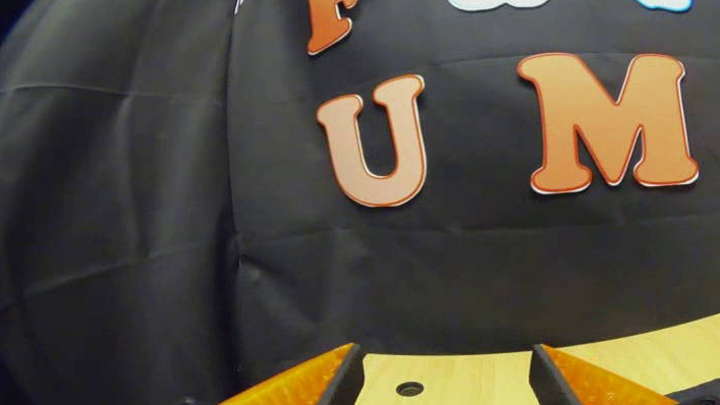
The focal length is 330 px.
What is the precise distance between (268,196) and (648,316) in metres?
1.007

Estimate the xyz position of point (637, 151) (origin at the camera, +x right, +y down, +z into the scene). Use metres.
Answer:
(0.539, -0.127, 0.467)

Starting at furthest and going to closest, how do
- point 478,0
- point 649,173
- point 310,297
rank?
point 310,297, point 478,0, point 649,173

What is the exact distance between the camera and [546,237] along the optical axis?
1.877 feet

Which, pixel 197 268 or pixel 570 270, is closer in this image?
pixel 570 270

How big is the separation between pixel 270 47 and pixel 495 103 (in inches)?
27.33

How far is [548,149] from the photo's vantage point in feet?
1.828

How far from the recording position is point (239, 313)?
82.6cm

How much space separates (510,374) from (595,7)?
92.4 cm

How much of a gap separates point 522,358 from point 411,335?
27.9cm

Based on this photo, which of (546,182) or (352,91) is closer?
(546,182)

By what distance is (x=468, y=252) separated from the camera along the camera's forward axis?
652 millimetres

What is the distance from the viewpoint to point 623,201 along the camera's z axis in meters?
0.489

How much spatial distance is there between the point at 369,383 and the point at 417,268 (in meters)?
0.309

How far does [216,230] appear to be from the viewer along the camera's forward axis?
820 millimetres

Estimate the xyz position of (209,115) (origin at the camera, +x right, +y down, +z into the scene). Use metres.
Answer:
(-0.448, -0.276, 0.840)

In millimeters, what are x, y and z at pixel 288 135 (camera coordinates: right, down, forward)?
(-199, -201, 854)

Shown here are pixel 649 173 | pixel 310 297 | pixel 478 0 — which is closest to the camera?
pixel 649 173

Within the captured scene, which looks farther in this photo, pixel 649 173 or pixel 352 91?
pixel 352 91

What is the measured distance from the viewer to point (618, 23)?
0.443 m

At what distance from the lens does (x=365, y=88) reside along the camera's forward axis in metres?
0.766

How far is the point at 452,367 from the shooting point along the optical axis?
1.851 ft

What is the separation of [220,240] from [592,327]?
94.9cm
